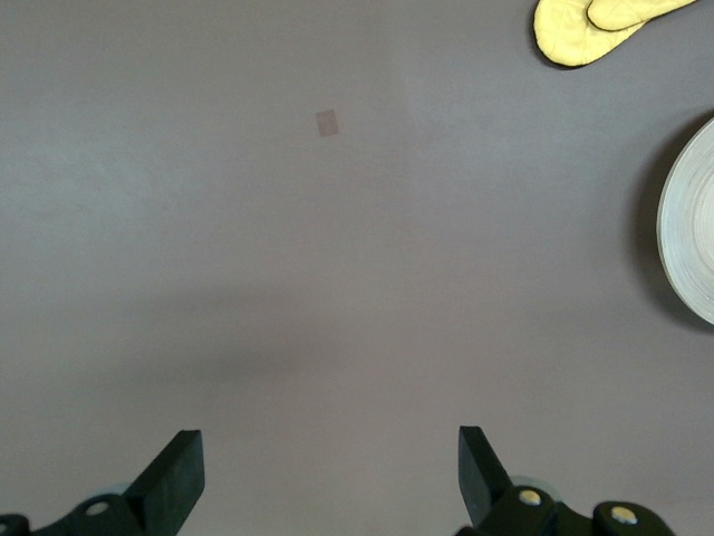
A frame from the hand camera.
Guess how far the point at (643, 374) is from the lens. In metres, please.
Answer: The depth is 0.583 m.
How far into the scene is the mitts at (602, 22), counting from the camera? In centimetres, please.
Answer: Its depth is about 49.1 cm.
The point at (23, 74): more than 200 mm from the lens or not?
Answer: Yes
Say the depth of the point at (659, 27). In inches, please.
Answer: I'd say 20.1 in.
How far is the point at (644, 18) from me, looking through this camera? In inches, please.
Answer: 19.2 in.
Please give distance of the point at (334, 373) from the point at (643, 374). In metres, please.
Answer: Around 0.420 m, point to point.
